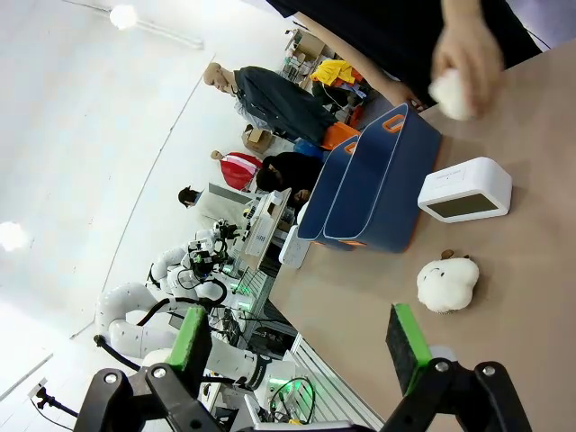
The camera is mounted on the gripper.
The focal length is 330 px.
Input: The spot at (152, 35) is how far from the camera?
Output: Looks like 133.4 inches.
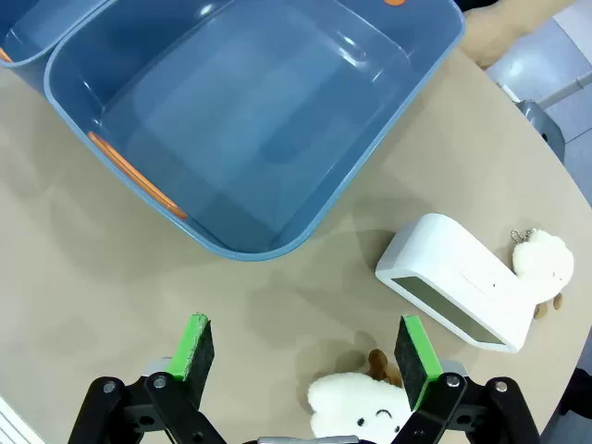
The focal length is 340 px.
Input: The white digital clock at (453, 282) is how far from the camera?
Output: Looks like 7.6 inches.
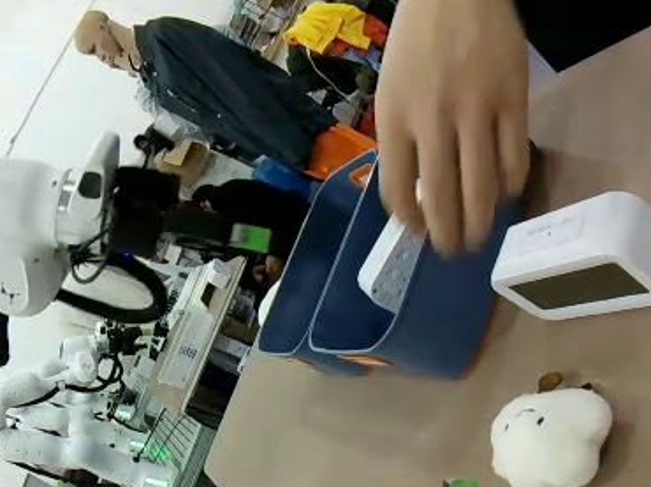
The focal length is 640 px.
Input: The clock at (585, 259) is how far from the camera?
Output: Looks like 15.0 inches.
